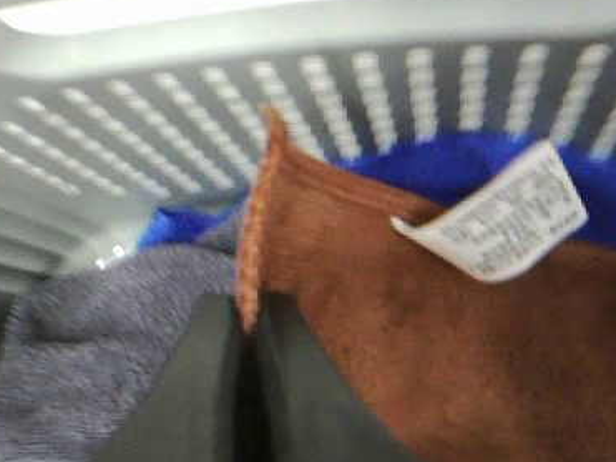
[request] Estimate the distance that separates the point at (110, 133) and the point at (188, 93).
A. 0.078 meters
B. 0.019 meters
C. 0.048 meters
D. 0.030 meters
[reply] D. 0.030 meters
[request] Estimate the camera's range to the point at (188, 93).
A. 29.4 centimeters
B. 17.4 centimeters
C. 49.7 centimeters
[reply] B. 17.4 centimeters
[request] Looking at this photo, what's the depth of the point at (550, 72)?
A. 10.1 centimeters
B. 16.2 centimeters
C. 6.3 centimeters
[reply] B. 16.2 centimeters
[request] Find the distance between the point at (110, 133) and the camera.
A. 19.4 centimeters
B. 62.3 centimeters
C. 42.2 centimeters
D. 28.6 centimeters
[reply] A. 19.4 centimeters
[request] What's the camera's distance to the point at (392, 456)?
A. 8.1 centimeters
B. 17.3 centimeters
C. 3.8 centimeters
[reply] A. 8.1 centimeters
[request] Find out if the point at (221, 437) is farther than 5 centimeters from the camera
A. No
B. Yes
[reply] B. Yes
